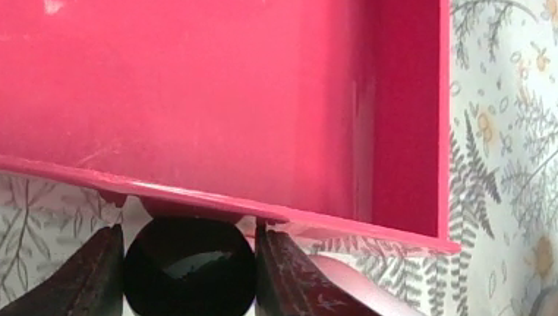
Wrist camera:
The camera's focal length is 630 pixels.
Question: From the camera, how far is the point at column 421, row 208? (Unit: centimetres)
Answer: I'd say 19.7cm.

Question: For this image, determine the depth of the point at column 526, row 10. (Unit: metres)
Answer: Somewhere near 0.361m.

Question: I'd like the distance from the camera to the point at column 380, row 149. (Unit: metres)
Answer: Roughly 0.211m from the viewpoint.

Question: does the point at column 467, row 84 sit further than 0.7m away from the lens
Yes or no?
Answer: no

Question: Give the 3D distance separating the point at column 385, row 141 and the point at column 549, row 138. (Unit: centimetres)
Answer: Roughly 19.0cm.

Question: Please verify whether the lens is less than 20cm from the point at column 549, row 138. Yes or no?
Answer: no

